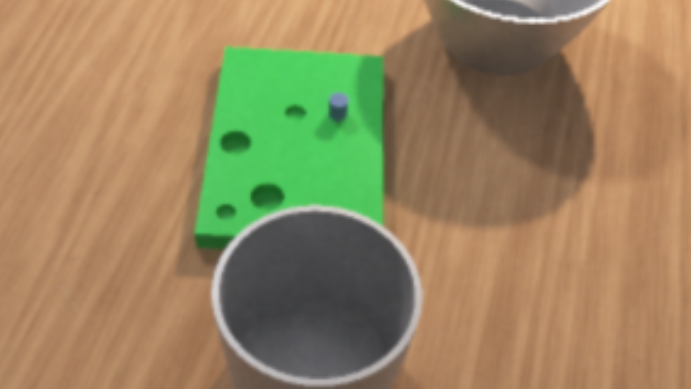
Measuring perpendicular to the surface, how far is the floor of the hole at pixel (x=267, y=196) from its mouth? 7 mm
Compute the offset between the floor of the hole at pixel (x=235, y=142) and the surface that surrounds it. 7 mm
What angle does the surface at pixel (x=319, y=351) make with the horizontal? 0 degrees
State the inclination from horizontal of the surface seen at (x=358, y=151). 0 degrees
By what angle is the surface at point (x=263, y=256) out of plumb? 5 degrees
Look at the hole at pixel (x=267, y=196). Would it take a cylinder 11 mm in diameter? yes
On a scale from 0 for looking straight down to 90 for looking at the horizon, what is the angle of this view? 38 degrees
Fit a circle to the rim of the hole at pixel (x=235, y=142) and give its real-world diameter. 16 mm
